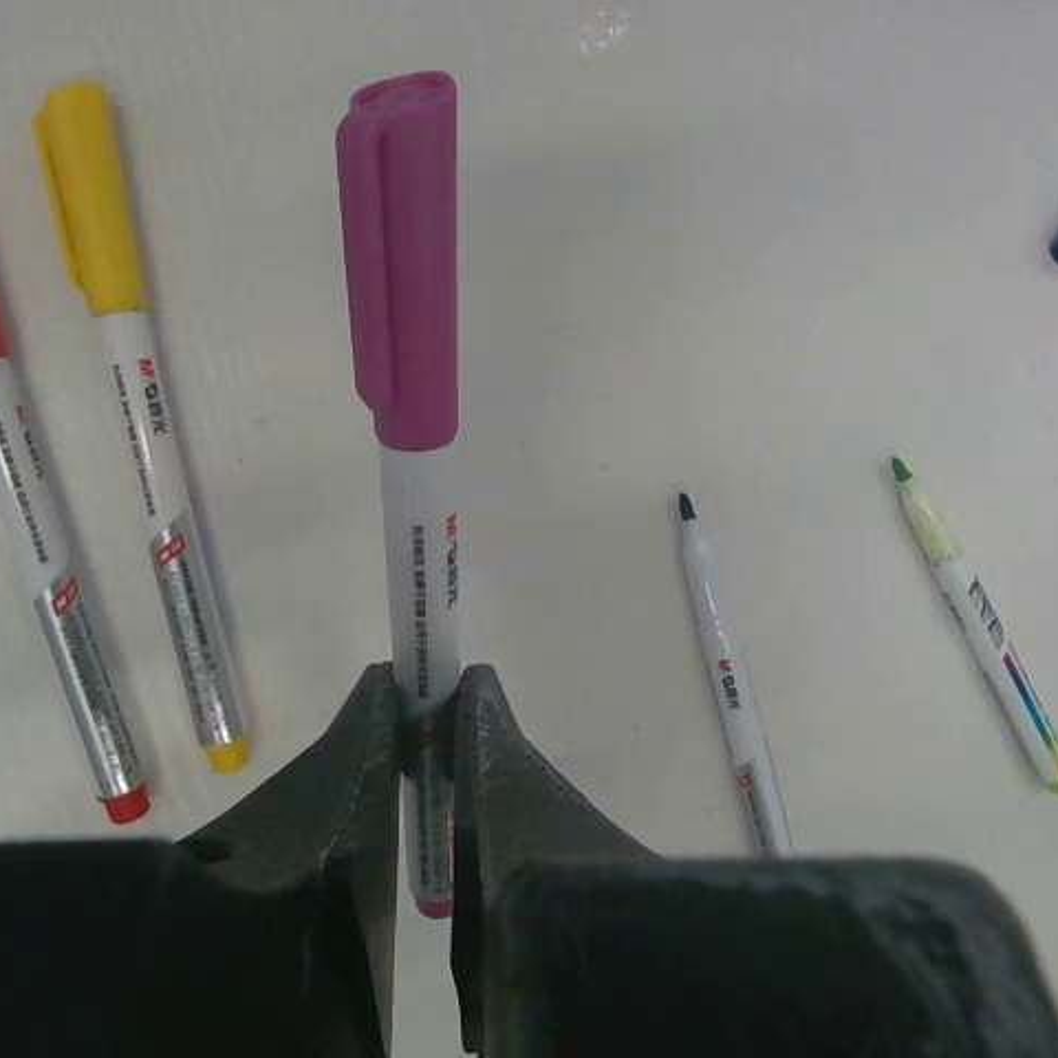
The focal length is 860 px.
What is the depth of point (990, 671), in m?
0.259
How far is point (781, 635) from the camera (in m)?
0.238
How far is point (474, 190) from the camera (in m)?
0.191
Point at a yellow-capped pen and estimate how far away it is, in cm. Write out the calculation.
Position in the image: (78, 142)
Endpoints: (65, 86), (214, 769)
Size in the image = sqrt((214 - 65)**2 + (769 - 86)**2) = 699 px
Physical size ~ 13.9 cm
Distance = focal length * physical size / size in the image = 860 * 13.9 / 699 = 17.1 cm
